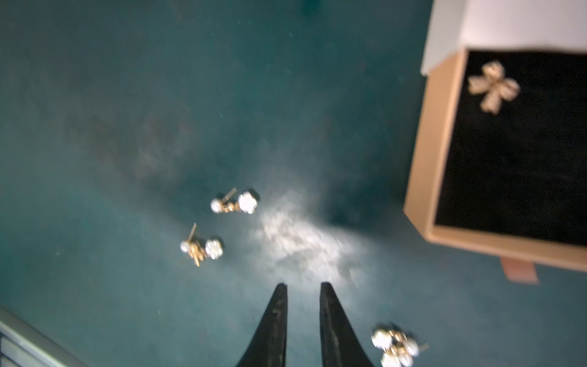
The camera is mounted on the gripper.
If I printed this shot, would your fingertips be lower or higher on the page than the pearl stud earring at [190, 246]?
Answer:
Lower.
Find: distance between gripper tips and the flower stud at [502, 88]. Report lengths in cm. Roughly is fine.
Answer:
12 cm.
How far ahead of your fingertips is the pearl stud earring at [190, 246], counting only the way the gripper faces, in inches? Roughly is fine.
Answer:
2 in.
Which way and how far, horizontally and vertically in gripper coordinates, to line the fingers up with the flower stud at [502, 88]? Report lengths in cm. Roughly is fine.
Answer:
8 cm right, 8 cm up.
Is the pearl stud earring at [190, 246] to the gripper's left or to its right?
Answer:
Left.
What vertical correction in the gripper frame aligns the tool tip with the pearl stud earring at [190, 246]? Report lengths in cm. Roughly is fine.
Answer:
2 cm down.
